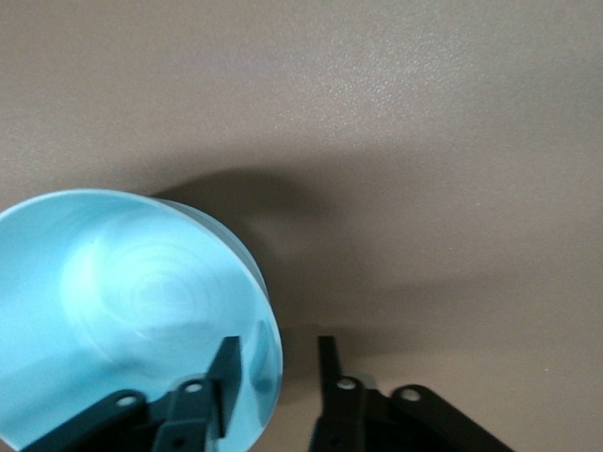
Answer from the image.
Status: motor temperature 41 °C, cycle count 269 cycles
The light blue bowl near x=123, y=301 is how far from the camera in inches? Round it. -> 7 inches
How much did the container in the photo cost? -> Can't tell from the photo
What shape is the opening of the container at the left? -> Its opening is round.
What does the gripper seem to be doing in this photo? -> Grasping a container by its rim
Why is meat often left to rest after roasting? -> Resting helps the meat keep its juices when it is cut.
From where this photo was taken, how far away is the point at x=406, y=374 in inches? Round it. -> 7 inches
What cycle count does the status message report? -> 269 cycles
